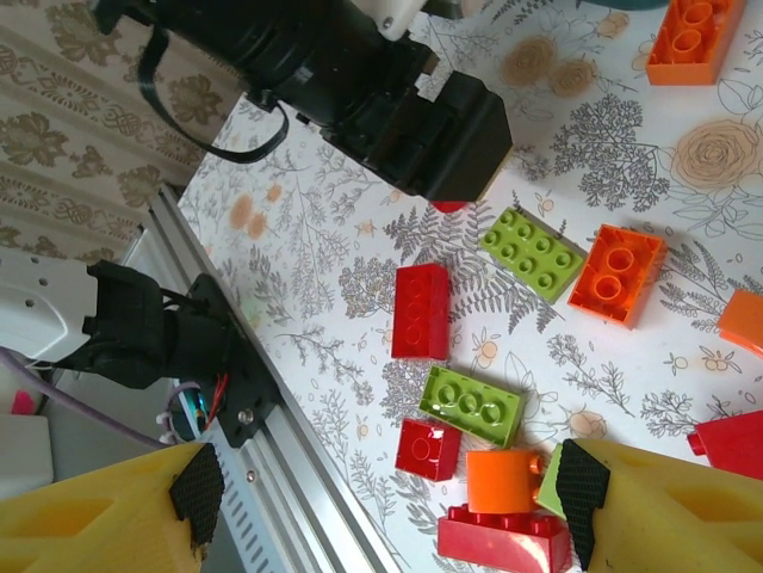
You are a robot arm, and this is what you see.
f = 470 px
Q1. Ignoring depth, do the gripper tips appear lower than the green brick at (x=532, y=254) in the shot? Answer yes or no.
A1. yes

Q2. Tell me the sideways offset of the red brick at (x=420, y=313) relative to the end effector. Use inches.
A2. 0.9 inches to the right

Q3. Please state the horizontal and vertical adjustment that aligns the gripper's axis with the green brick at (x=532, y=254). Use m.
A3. 0.091 meters to the right, 0.032 meters down

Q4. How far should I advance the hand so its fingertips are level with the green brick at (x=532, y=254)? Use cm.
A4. approximately 19.7 centimeters

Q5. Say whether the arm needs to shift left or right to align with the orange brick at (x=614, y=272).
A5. right

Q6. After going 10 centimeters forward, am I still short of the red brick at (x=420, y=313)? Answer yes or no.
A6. yes

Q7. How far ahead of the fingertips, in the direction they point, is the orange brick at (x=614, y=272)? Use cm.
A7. approximately 15.4 centimeters

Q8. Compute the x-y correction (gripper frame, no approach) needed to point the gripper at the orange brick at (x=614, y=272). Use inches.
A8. 4.8 inches to the right, 1.0 inches down

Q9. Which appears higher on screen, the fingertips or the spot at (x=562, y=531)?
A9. the fingertips

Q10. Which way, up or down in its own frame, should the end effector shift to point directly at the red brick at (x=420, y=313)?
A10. down

